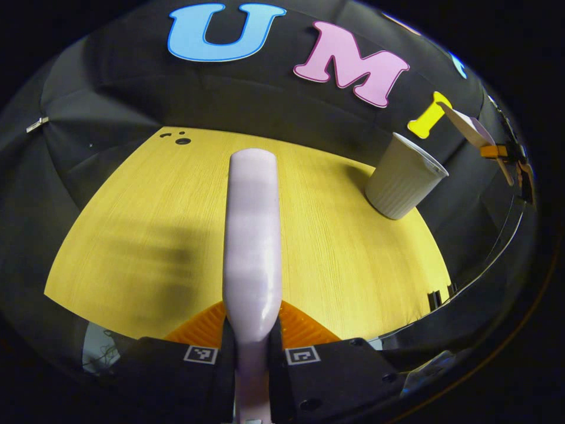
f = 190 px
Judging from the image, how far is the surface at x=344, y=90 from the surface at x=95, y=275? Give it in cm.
85.6
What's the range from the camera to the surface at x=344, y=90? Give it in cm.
48.2
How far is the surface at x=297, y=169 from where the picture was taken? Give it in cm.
60.3
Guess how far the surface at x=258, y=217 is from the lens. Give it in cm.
12.2
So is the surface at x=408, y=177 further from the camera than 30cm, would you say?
Yes
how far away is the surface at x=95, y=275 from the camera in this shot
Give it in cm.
18.8
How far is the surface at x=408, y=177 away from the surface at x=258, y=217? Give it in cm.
51.4
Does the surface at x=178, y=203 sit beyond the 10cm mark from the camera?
Yes
